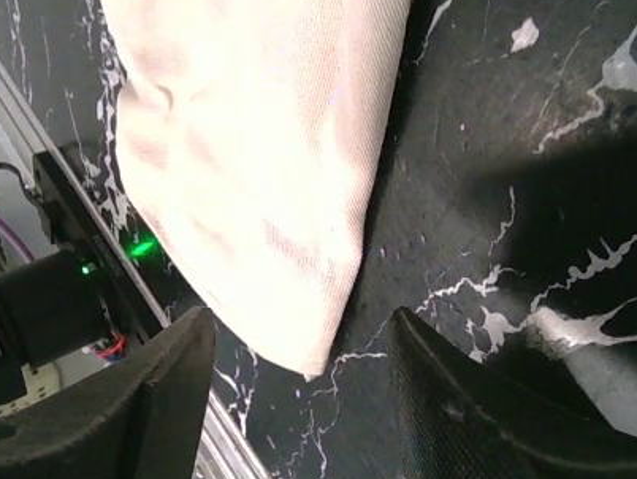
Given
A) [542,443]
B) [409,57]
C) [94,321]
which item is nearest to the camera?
[542,443]

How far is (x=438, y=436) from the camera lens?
0.09m

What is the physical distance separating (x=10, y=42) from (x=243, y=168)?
10.96 inches

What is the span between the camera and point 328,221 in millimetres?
185

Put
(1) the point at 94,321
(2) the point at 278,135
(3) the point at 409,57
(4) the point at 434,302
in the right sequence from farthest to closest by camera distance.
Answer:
1. (1) the point at 94,321
2. (2) the point at 278,135
3. (4) the point at 434,302
4. (3) the point at 409,57

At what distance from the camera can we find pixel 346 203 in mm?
176

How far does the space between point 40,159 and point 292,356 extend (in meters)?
0.28

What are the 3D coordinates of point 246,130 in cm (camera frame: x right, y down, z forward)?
(-2.4, -3.6, 20.9)

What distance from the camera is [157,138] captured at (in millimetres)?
258

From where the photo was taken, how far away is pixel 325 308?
0.659ft

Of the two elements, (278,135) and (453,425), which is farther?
(278,135)

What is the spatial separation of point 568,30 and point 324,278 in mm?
105

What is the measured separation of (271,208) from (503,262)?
8.6 cm

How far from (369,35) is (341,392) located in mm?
134

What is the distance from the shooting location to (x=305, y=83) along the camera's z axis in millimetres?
169

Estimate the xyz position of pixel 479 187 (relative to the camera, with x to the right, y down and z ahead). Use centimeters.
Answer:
(3.8, -1.2, 14.6)

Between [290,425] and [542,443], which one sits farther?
[290,425]

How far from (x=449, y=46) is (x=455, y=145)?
2.3 centimetres

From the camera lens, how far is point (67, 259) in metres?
0.38

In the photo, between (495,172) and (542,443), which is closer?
(542,443)

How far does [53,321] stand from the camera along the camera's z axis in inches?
14.30

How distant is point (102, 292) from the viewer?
382 millimetres

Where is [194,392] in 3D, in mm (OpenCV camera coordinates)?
(-25, 30, 123)
